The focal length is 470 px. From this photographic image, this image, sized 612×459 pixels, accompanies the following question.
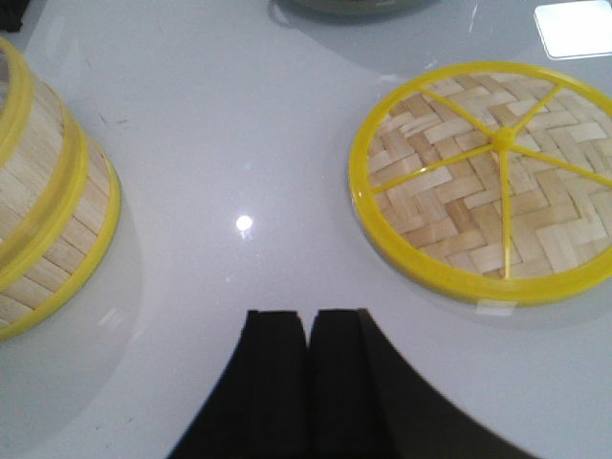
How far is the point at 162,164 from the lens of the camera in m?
0.431

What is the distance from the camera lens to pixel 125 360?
34.4 centimetres

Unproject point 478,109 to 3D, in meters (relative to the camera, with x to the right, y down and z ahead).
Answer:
(0.137, -0.085, 0.369)

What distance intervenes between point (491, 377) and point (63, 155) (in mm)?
331

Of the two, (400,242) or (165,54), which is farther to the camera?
(165,54)

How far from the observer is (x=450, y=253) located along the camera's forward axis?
32.5 cm

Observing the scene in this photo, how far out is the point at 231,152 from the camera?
0.427m

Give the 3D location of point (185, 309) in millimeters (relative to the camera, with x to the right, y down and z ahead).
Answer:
(-89, 69, 358)

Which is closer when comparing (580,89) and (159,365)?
(159,365)

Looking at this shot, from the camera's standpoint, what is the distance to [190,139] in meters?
0.442

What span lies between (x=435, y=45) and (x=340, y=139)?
14.2 cm

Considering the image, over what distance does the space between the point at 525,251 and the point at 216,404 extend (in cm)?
28.4

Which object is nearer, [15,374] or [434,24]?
[15,374]

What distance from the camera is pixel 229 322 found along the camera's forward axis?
13.67 inches

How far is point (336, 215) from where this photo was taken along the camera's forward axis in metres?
0.380

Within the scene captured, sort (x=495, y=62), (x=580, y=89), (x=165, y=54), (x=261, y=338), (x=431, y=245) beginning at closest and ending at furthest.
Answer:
(x=261, y=338), (x=431, y=245), (x=580, y=89), (x=495, y=62), (x=165, y=54)

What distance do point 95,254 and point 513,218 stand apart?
316 mm

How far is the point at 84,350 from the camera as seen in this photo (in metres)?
0.352

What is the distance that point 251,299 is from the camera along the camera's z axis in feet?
1.161

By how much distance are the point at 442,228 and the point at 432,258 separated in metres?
0.023

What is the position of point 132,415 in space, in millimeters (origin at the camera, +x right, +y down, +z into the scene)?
(-116, 134, 324)

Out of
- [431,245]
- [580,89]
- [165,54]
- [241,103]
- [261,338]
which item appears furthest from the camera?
[165,54]

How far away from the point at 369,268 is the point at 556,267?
0.404 ft
